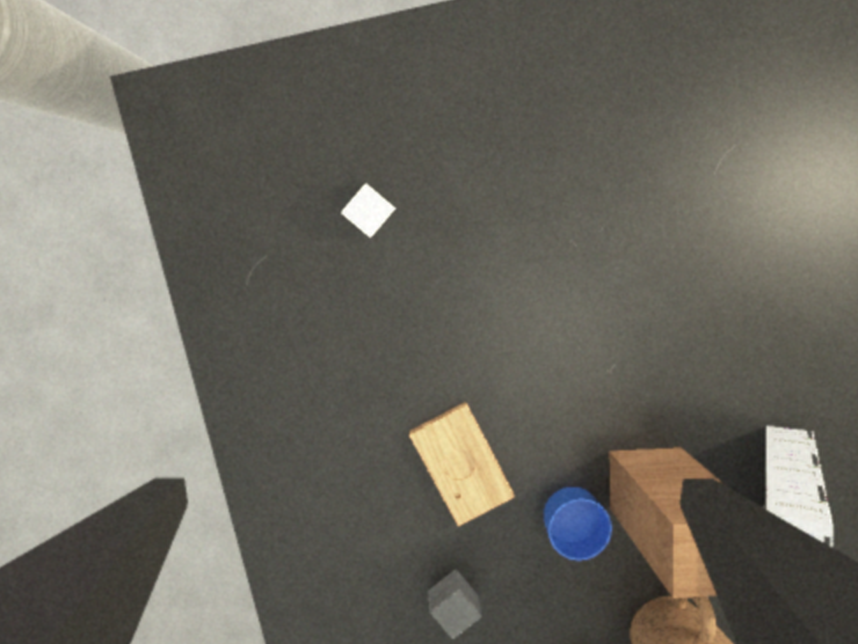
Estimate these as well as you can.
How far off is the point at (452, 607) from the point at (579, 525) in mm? approximately 117 mm
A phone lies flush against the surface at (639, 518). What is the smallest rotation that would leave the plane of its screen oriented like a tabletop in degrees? approximately 90°
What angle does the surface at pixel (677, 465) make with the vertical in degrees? approximately 0°
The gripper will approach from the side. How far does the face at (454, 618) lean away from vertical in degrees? approximately 90°
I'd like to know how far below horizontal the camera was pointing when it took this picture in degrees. approximately 79°
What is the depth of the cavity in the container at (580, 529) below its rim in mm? approximately 21 mm
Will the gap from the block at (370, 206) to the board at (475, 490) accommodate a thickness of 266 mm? no
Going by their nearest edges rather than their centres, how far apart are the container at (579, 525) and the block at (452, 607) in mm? approximately 75 mm
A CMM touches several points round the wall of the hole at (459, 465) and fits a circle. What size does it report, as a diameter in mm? approximately 25 mm
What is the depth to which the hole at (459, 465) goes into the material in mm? approximately 3 mm
